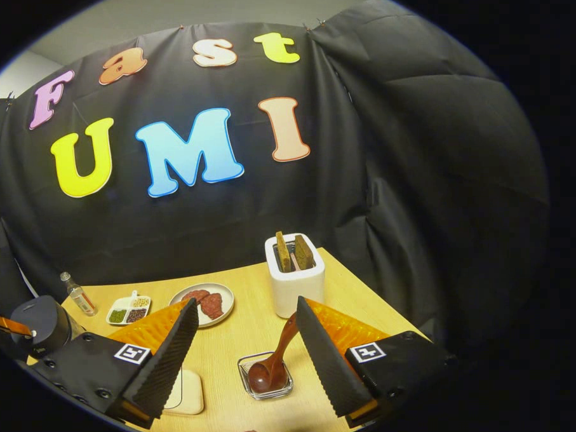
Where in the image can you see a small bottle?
[79,298]

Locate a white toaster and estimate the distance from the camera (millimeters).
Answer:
(294, 279), 427 millimeters

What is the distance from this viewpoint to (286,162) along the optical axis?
84.2 centimetres

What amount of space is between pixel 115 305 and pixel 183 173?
0.631 m

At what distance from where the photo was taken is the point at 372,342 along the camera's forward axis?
0.074m

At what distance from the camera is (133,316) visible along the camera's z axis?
0.433 metres

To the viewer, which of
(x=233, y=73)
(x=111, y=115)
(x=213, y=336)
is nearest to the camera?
(x=213, y=336)

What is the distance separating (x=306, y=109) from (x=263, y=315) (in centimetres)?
92.8

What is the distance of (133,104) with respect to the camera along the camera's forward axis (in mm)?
508

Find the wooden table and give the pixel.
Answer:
(245, 339)

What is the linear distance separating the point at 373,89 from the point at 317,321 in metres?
0.966

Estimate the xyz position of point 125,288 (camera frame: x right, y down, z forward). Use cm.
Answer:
(-64.5, 34.9, 59.0)

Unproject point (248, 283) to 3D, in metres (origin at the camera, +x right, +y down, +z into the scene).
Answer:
(-0.128, 0.263, 0.663)

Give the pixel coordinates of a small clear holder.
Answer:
(275, 395)

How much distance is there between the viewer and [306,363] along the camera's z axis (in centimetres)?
32.8

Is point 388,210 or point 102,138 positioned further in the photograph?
point 388,210

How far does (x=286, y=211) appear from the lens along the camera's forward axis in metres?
0.902

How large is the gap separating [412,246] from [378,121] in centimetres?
62.9

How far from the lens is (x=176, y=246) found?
73.1cm

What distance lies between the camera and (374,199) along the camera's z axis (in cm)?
91.5

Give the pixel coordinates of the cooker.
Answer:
(43, 325)

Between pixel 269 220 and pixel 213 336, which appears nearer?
pixel 213 336

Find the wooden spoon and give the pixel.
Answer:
[277, 355]
